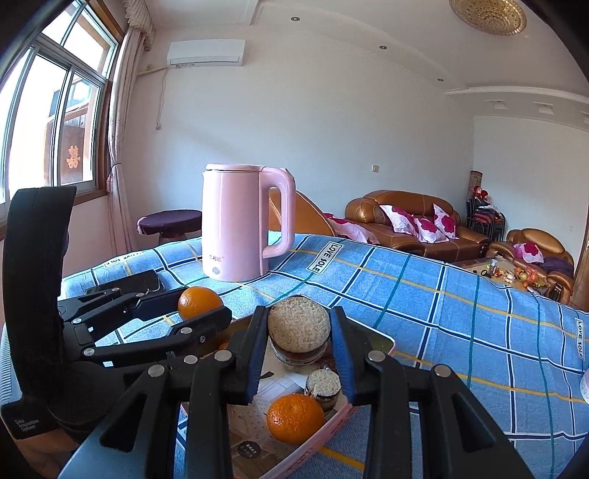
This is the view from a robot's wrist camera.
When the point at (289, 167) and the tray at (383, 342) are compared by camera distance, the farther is the point at (289, 167).
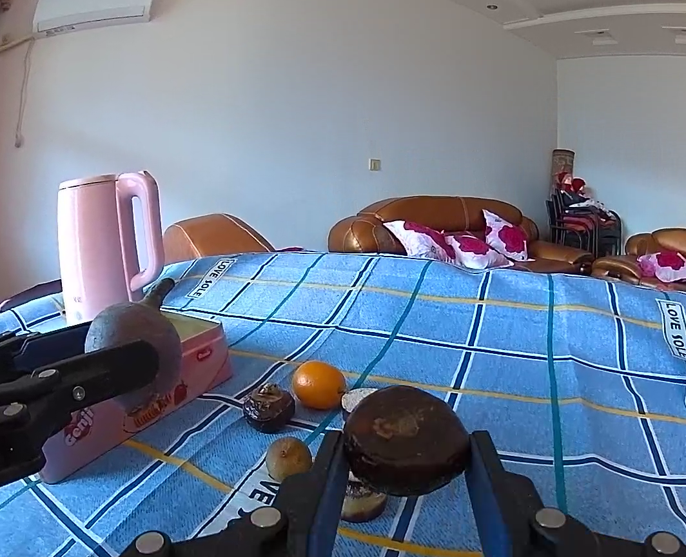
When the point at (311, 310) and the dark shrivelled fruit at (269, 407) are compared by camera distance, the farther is the point at (311, 310).
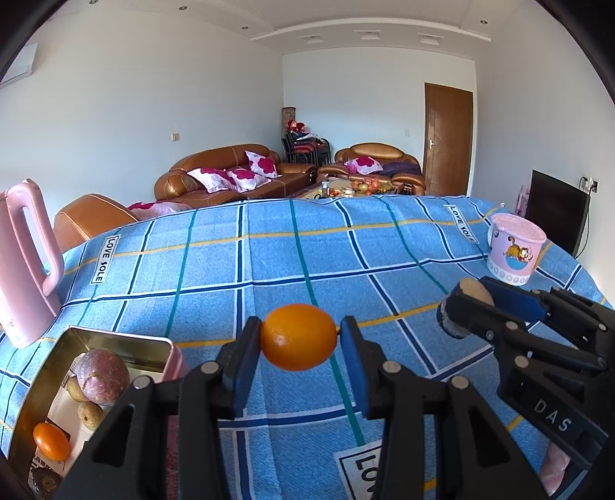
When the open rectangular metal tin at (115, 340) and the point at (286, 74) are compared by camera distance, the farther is the point at (286, 74).
